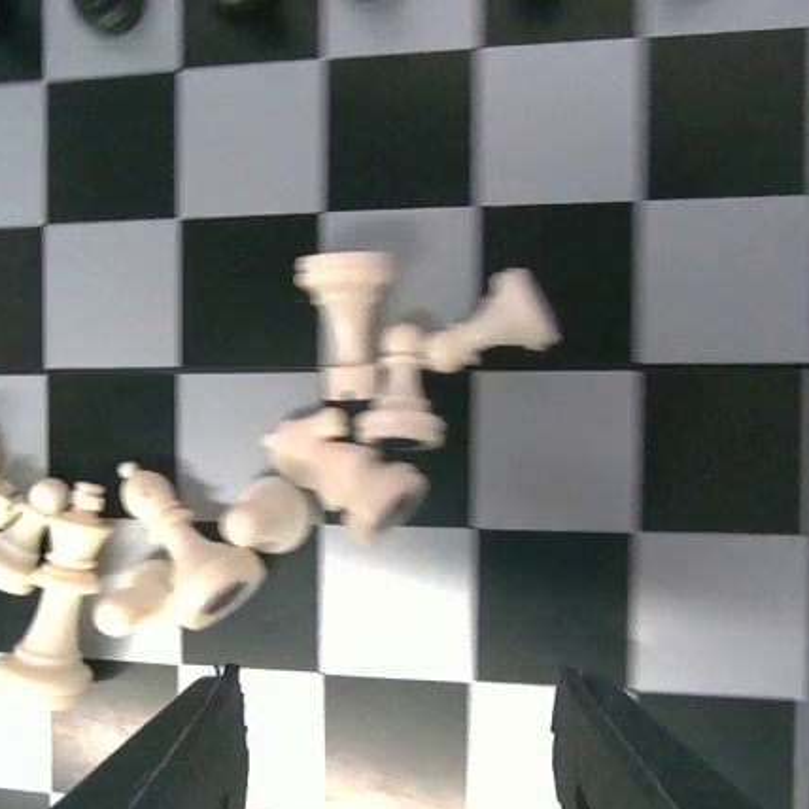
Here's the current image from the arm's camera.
Q1. tool tip to the black-and-white checkered chessboard seen at column 51, row 218, in tool frame
In centimeters, please. Just the number. Count right and down and forward as positive.
A1. -7.6, -4.8, 9.6

